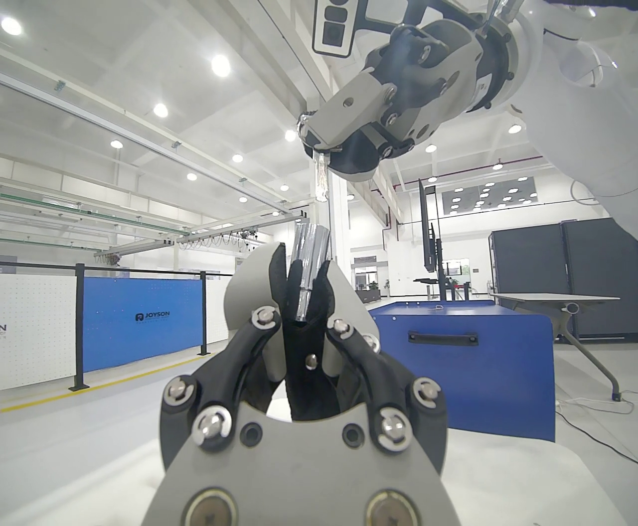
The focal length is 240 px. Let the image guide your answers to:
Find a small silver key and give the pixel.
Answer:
(321, 175)

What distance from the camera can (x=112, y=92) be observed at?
130.42 inches

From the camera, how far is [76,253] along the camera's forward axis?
5300 mm

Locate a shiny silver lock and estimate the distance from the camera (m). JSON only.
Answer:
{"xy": [310, 249], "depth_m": 0.124}

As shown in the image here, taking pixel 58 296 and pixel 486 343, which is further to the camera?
pixel 58 296

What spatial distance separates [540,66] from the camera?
6.51 inches

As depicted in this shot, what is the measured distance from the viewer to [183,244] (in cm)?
681.8

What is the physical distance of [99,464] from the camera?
1.124 meters

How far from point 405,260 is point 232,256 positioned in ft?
17.452

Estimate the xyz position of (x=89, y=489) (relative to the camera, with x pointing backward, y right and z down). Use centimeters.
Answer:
(-25.8, -26.7, 27.6)

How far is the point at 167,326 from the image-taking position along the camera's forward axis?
296.1 cm

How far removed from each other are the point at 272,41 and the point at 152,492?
4628 mm

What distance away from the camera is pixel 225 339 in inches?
149.64

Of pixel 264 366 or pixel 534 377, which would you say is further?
pixel 534 377

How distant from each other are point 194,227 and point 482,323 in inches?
294.97

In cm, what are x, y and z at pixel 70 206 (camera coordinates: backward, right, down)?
(-476.2, -498.6, -128.5)

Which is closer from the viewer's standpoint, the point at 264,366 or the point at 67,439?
the point at 264,366

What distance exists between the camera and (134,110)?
3.674 meters

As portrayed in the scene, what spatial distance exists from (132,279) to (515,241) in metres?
4.855
